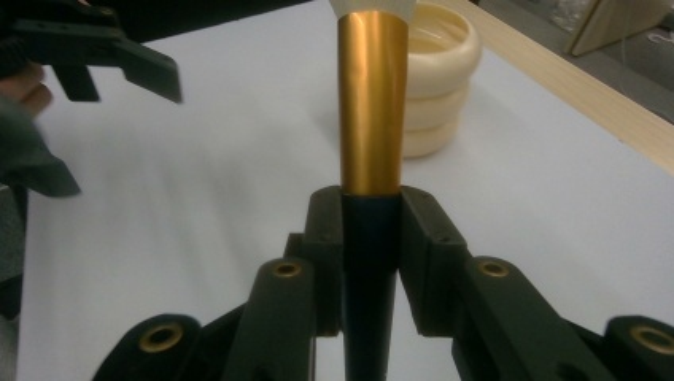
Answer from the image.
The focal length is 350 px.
Q1. Estimate how far from the lens the makeup brush is. [m] Reply in plain English. (Use "None" if it's out of view.)
A1. The camera sees the makeup brush at a depth of 0.079 m.

Q2. Out of point (395, 51) and the cream ringed holder, which is closer in? Reply in plain English. (Use "None" if it's out of view.)
A2. Weighing point (395, 51) against the cream ringed holder for camera distance, the nearer is point (395, 51).

